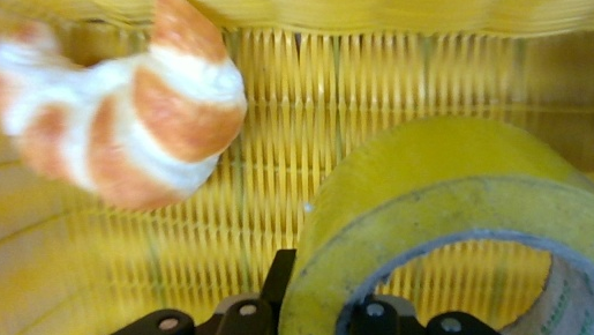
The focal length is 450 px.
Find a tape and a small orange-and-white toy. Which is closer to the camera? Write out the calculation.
Tape: pixel (485, 232), depth: about 10.8 cm
Small orange-and-white toy: pixel (128, 121), depth: about 16.6 cm
Compare the depths: 10.8 < 16.6
Answer: tape
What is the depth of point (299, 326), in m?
0.117
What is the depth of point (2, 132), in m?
0.188
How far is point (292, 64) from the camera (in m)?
0.207
